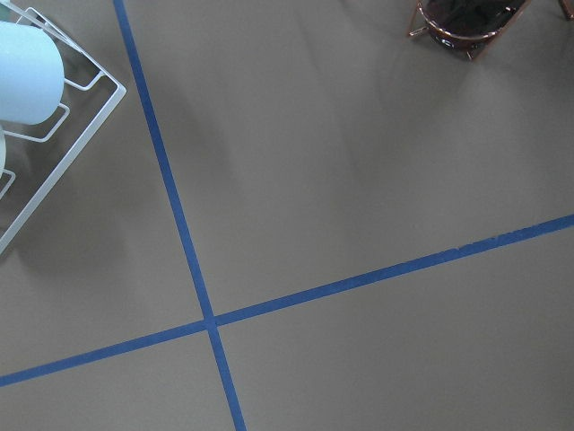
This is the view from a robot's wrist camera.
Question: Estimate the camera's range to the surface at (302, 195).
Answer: 38.5 centimetres.

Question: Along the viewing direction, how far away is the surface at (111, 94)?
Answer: 41.1 centimetres.

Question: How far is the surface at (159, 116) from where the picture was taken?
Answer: 40.6 centimetres.

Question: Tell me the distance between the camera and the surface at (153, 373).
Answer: 40.4 centimetres.

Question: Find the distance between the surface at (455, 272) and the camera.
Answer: 36.6 centimetres.

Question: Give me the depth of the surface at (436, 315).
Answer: 36.8 centimetres.

